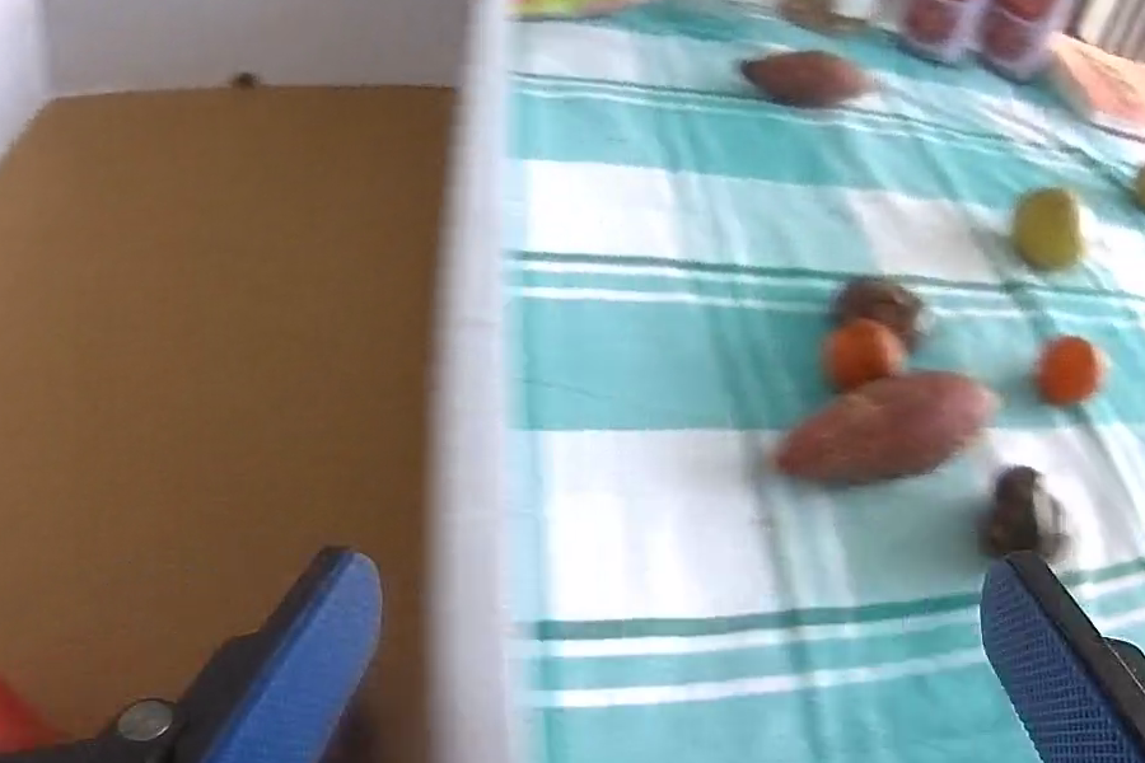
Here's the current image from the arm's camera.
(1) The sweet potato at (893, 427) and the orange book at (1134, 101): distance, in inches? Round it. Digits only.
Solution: 22
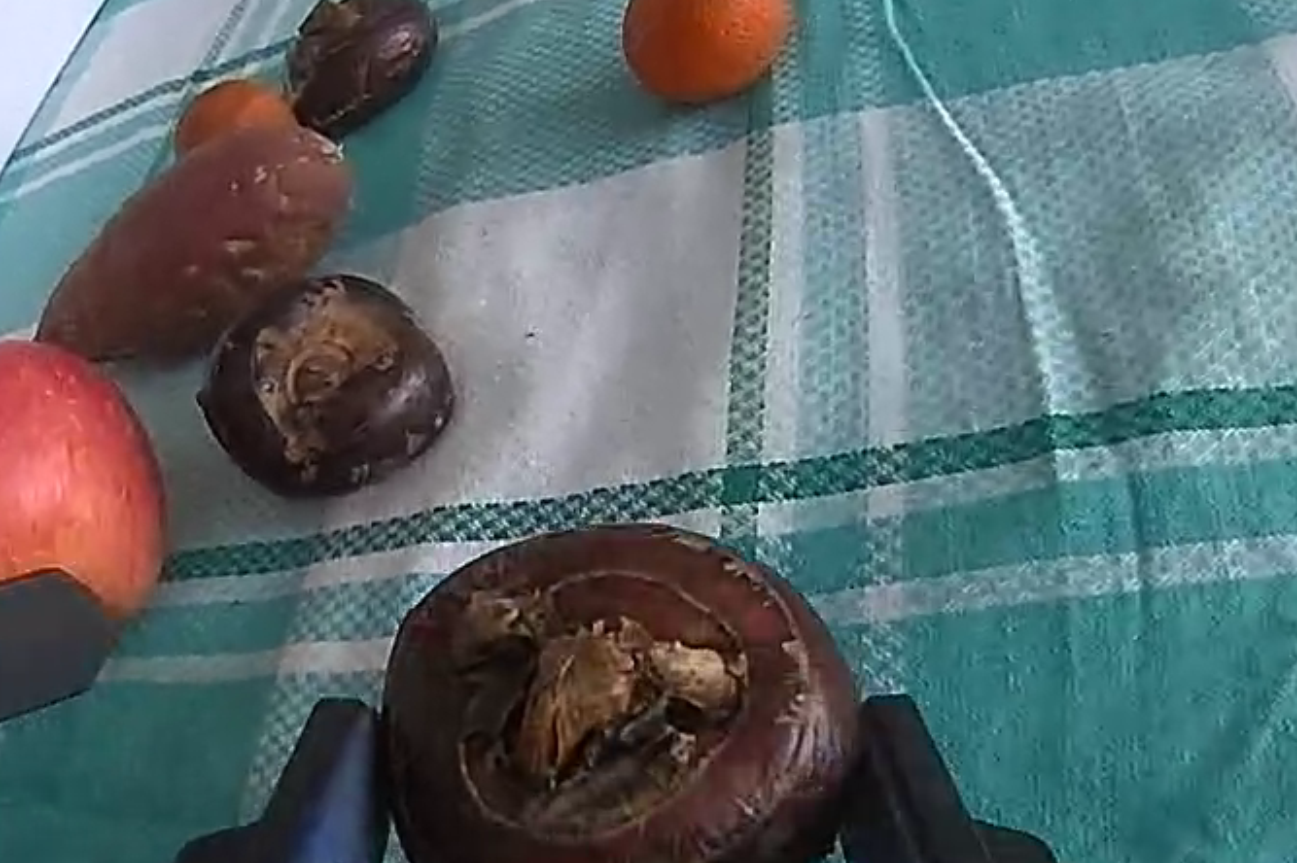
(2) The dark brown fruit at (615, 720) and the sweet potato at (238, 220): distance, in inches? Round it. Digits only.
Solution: 6
